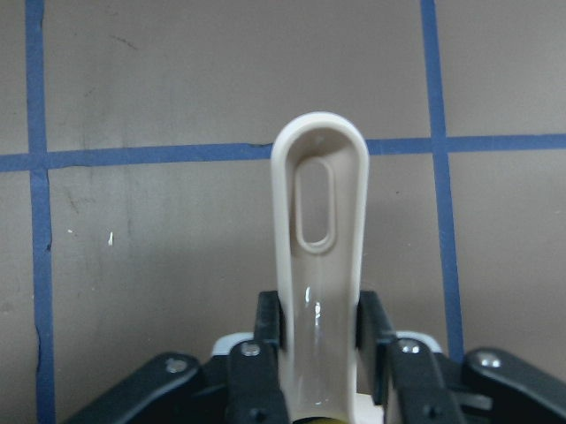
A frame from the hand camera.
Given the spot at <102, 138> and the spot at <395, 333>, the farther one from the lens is the spot at <102, 138>.
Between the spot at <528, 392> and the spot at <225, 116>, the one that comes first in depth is the spot at <528, 392>.
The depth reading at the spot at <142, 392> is 9 cm.
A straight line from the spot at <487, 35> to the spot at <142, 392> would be 28 cm long.
